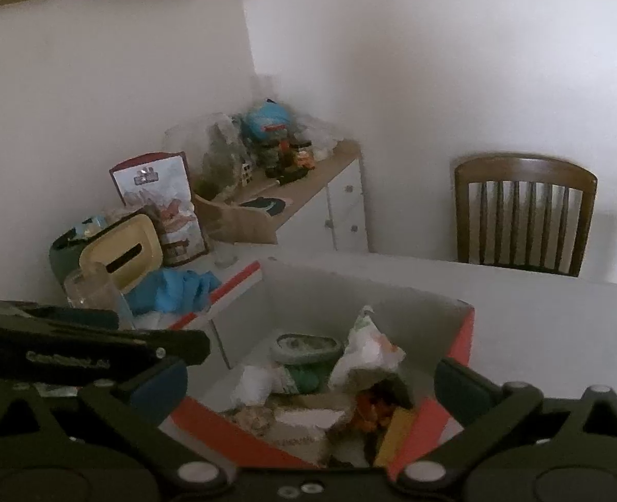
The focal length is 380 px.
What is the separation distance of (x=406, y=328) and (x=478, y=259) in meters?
0.875

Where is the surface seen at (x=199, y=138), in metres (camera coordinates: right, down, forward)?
(-0.273, -0.282, 0.909)

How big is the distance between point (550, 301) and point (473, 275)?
0.131 metres

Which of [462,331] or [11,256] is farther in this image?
[11,256]

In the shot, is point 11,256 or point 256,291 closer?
point 256,291

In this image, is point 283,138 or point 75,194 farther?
point 283,138

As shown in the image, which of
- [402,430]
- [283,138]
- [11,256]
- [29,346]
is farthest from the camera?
[283,138]

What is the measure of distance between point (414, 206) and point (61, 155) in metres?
1.048

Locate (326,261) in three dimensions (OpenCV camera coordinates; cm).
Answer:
(3.0, 1.9, 67.0)

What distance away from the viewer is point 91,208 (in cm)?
73.8

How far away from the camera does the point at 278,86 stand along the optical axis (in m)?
1.247

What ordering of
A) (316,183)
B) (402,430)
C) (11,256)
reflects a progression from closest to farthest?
(402,430), (11,256), (316,183)

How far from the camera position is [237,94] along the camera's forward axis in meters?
1.173

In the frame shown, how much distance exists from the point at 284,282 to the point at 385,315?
0.138m

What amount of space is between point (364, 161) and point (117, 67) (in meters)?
0.821

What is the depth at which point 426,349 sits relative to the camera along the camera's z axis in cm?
38.9

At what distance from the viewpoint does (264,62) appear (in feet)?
4.002

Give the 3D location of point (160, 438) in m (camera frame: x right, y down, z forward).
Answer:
(-0.028, 0.035, 0.062)

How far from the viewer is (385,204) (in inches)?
51.08

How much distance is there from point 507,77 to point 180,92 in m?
0.925

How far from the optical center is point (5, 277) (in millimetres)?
557

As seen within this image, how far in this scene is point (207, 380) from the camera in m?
0.434

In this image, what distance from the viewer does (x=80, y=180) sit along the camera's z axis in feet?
2.315
